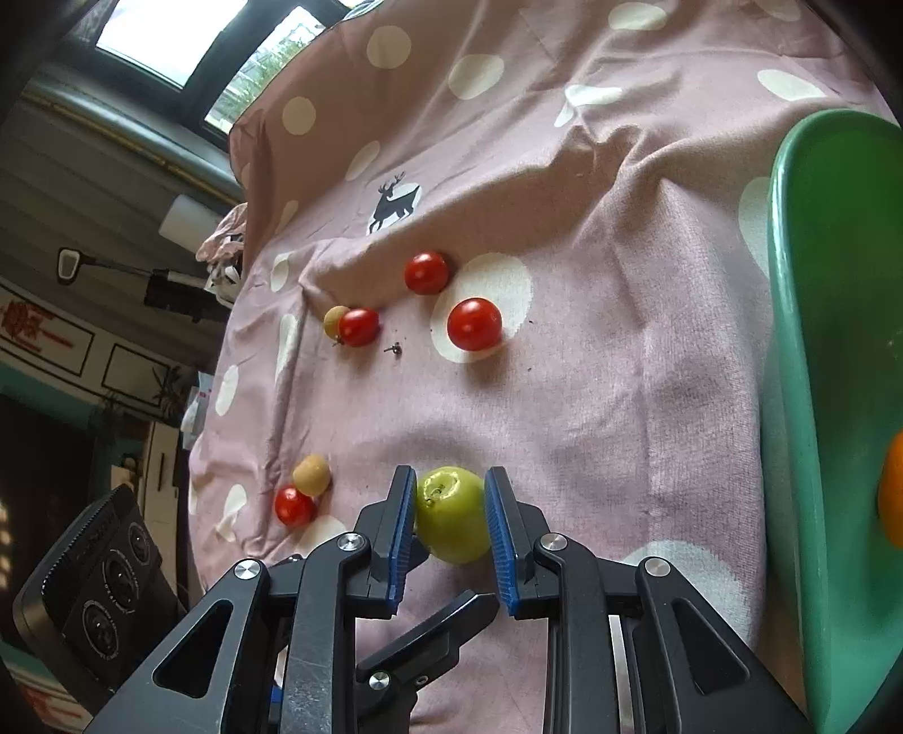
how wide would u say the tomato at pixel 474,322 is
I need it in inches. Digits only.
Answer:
1.1
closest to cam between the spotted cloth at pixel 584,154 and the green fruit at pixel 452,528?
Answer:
green fruit
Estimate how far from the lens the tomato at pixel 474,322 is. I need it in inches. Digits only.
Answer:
6.6
